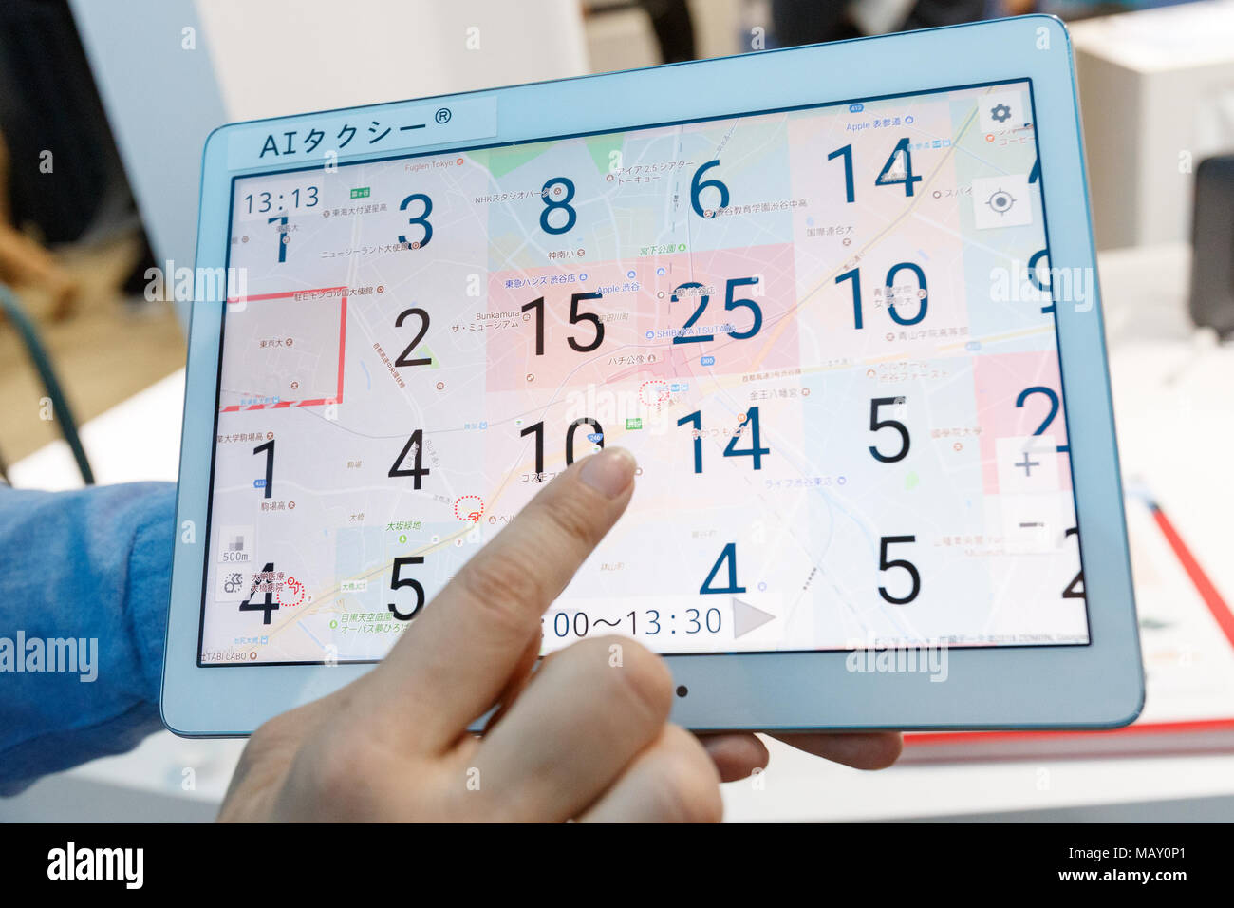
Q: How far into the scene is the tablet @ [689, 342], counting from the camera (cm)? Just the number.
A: 27.6
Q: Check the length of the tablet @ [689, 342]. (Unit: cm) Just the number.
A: 24.0
